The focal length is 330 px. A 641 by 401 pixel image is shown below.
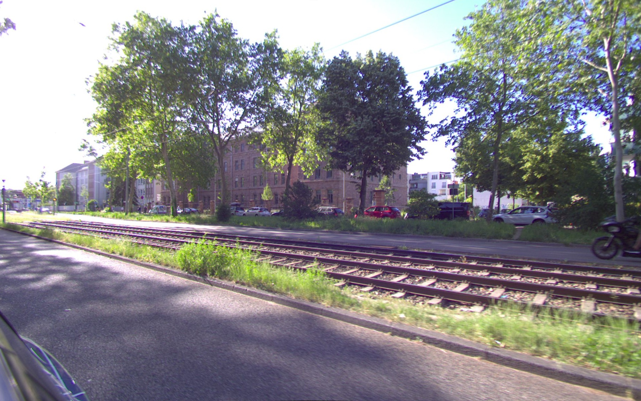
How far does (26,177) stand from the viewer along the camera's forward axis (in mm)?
75006

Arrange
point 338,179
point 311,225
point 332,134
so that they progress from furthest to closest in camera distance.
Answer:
point 338,179
point 332,134
point 311,225

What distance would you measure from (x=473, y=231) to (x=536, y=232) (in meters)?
2.80

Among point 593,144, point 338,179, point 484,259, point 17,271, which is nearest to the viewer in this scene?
point 17,271

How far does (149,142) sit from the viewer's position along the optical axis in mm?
44176

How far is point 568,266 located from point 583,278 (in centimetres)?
130

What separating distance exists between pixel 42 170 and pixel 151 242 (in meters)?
62.4

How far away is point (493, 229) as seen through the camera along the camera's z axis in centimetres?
1918

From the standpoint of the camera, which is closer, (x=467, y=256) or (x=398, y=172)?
(x=467, y=256)

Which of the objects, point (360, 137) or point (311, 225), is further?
point (311, 225)

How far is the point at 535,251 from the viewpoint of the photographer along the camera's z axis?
12890 millimetres

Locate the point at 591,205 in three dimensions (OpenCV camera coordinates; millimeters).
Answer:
(14426, 314, 17420)

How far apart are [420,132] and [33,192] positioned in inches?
3090

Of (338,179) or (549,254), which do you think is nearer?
(549,254)

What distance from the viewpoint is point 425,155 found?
2856 cm

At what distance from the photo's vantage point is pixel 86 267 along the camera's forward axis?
343 inches

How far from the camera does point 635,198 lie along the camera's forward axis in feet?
52.0

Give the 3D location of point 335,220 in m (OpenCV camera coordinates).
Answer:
(1.52, 1.56, 25.94)

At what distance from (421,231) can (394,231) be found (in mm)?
1493

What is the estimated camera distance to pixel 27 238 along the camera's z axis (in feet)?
57.9

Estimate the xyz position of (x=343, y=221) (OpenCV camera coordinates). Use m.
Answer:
(2.01, 1.56, 23.84)

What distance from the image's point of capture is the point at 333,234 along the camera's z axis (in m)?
22.0

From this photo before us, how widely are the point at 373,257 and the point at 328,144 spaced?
20478 mm
